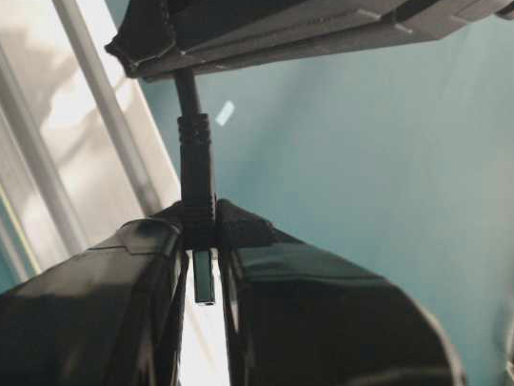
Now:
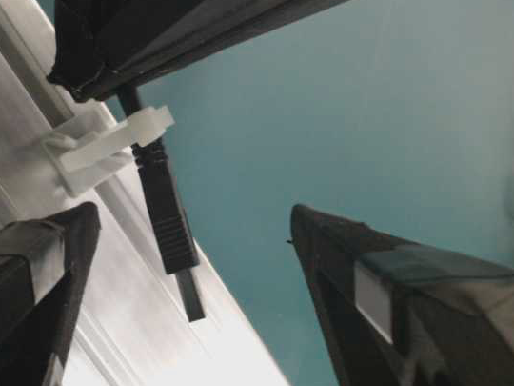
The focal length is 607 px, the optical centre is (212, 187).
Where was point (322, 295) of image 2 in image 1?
on the gripper
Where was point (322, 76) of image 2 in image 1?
[354, 194]
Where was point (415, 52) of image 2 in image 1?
[433, 181]
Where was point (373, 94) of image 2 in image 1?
[394, 214]
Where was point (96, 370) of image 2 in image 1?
out of view
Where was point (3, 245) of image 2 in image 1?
on the gripper
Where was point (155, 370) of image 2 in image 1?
out of view
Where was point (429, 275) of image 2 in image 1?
on the gripper
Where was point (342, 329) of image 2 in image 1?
on the gripper
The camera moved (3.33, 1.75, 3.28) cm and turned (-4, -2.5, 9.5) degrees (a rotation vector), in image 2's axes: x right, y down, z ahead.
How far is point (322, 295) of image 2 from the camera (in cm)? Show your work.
Same point in image 1: it moves with the camera, so can't triangulate
Depth by eye ≈ 14.3 cm
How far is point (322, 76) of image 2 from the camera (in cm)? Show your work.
Same point in image 1: (354, 194)
Lens distortion: small
With the camera's turn undone = (354, 194) rotated by (4, 2.5, -9.5) degrees = (378, 125)
Disparity in x = 378 - 322 = 56 px
Pixels from centre = 378 - 212 = 166 px
Depth = (focal length · move right - pixels from centre · move ahead) / disparity = (607 · 3.33 - 166 · 3.28) / 56 = (2021.31 - 544.48) / 56 = 1476.83 / 56 = 26.4 cm
